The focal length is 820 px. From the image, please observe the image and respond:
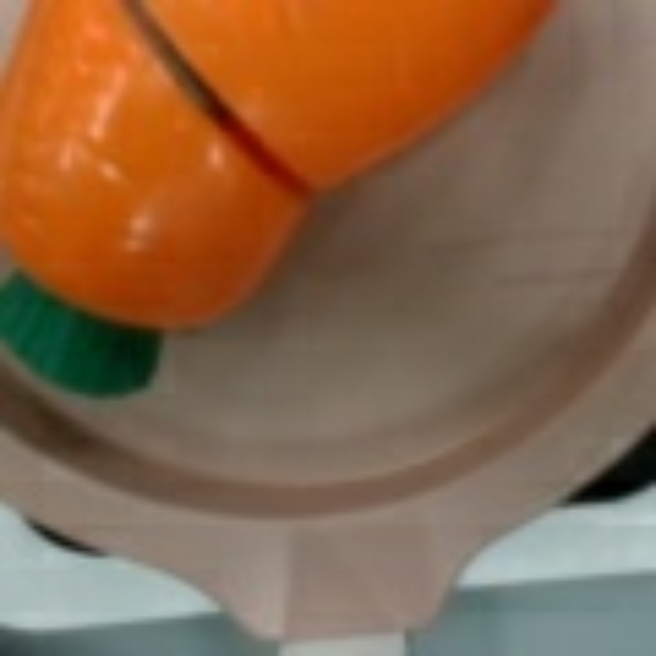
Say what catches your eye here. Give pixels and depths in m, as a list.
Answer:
- plate [412, 412]: 0.124 m
- carrot [177, 177]: 0.080 m

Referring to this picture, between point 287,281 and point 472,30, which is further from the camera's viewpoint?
point 287,281

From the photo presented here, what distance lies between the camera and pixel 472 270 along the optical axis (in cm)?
11.7

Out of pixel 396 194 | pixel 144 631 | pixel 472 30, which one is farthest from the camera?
pixel 144 631

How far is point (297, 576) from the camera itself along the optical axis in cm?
12.3

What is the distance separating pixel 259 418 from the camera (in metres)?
0.12

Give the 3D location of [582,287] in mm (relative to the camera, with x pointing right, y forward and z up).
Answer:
(32, 116, 9)

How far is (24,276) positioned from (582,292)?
0.07 m

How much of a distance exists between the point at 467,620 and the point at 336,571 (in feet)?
0.24

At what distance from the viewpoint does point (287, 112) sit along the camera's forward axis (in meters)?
0.08

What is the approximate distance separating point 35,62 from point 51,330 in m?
0.03

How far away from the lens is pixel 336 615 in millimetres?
124

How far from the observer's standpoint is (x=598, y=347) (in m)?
0.12

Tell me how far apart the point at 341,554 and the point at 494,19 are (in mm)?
76

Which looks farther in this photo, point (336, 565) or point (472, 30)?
point (336, 565)

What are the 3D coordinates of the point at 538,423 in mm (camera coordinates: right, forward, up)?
(26, 116, -10)

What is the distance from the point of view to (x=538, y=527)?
0.464 ft

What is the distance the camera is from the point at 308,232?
11.5 cm
